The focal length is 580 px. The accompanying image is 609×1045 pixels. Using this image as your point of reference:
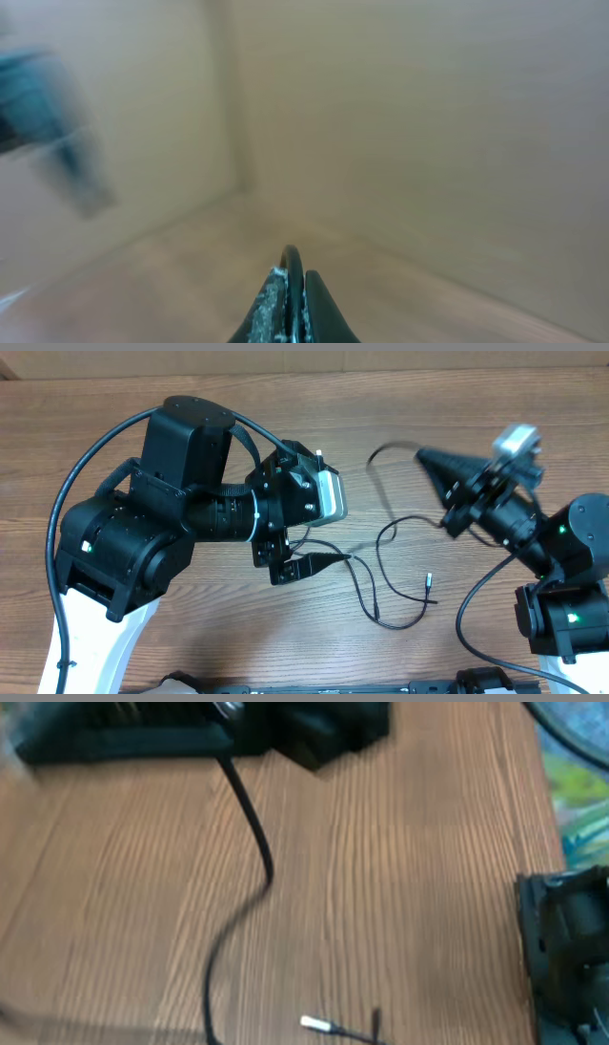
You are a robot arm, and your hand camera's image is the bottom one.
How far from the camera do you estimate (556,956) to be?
0.458 m

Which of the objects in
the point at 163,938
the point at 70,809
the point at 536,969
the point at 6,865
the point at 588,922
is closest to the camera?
the point at 588,922

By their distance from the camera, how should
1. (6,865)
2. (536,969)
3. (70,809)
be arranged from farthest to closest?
1. (70,809)
2. (6,865)
3. (536,969)

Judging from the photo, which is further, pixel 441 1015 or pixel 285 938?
pixel 285 938

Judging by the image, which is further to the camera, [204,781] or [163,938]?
[204,781]

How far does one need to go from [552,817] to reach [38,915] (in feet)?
2.043

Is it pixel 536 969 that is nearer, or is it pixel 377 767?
pixel 536 969

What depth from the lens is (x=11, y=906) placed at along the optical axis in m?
0.682

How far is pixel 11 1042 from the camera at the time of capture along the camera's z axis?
0.568 m

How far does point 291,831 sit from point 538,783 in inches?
12.28

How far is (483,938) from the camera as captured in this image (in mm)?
614

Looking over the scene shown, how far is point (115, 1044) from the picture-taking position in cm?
56.1

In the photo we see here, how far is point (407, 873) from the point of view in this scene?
673 millimetres

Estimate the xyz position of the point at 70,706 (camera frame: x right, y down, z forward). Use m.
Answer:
(-0.068, -0.048, 0.167)

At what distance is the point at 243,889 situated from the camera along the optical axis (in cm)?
67.5

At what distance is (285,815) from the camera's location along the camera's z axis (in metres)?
0.745

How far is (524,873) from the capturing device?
662mm

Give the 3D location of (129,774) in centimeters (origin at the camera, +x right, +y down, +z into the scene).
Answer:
(-24.8, -14.0, 81.8)

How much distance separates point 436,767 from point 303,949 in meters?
0.323

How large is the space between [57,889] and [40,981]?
0.130m

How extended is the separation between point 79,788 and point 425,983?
54.3cm

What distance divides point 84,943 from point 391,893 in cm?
35.1

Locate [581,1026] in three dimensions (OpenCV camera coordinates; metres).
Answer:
(0.238, 0.132, 0.506)
